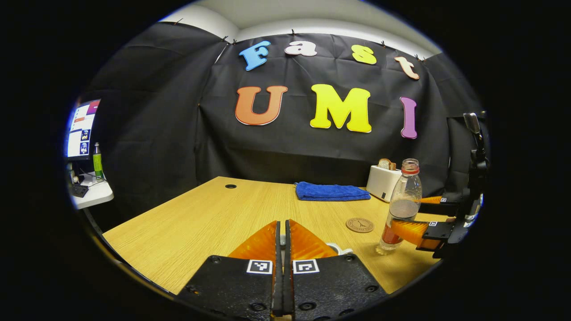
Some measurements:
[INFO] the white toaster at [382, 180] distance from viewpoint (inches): 21
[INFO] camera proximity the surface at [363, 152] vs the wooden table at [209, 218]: wooden table at [209, 218]
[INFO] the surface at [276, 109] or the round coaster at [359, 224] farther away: surface at [276, 109]
